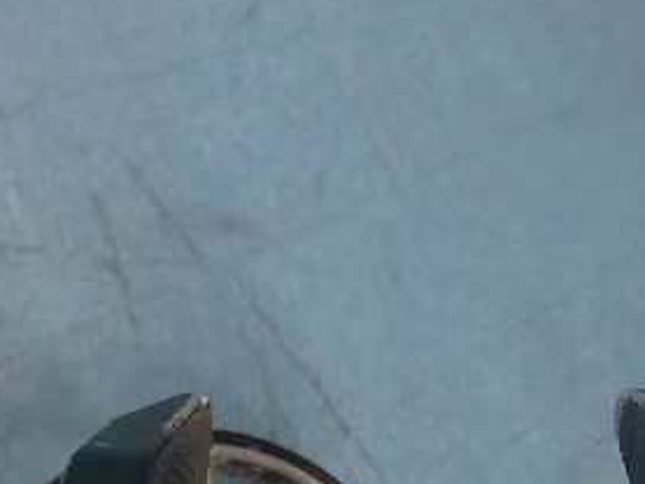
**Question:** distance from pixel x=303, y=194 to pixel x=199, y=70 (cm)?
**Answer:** 2.9

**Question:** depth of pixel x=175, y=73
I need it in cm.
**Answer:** 16.1

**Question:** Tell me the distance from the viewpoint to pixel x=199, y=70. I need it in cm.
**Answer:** 16.4

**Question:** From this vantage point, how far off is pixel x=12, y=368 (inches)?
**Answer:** 5.1

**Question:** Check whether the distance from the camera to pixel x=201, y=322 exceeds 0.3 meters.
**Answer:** no

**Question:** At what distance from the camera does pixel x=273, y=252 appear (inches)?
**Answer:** 6.4

